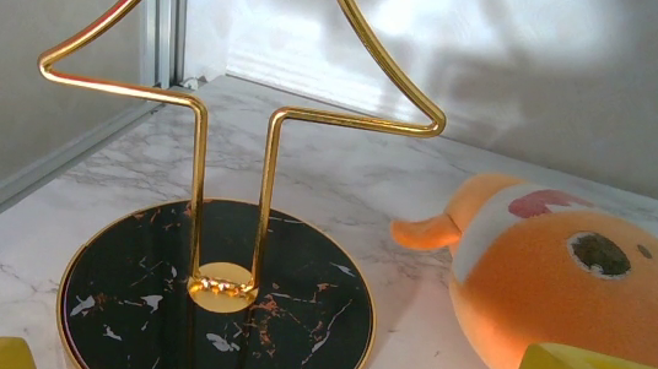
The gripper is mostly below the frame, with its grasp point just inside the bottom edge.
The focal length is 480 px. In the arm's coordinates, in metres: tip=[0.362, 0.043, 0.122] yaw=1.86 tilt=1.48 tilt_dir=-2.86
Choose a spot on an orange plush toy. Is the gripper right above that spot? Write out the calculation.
Orange plush toy: pixel (562, 280)
Going straight down, the gripper lands: below the image
Offset right in the image ~ 0.115 m
Offset up in the image ~ 0.077 m
Image right, in the arm's axes = (cos(yaw), sin(yaw)) = (cos(1.86), sin(1.86)) = (-0.285, 0.958)
Image up, in the arm's axes = (-sin(yaw), cos(yaw)) = (-0.958, -0.285)
Move = offset right * image right + offset up * image up = 0.115 * (-0.285, 0.958) + 0.077 * (-0.958, -0.285) = (-0.107, 0.088) m
Target = tip + move = (0.362, 0.043) + (-0.107, 0.088) = (0.255, 0.131) m
Distance to move = sqrt((-0.107)**2 + 0.088**2) = 0.139 m
Lined up (within 0.02 m)? 0.139 >= 0.02, so no
